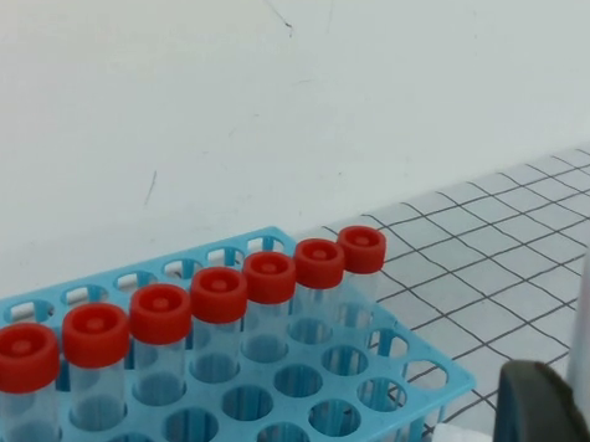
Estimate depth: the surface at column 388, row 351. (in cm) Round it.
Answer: 46 centimeters
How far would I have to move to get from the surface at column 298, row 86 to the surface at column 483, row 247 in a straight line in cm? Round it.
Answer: 24 centimeters
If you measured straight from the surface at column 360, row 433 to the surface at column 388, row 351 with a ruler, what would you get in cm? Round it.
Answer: 8 centimeters
